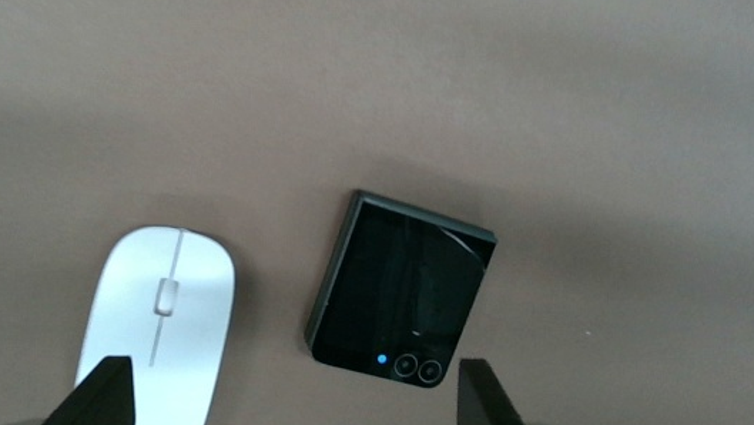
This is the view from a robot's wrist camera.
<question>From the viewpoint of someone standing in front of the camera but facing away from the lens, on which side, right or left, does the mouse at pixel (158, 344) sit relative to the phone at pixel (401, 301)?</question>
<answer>Left.</answer>
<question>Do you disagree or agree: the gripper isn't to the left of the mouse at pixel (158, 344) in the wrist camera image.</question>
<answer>Agree.</answer>
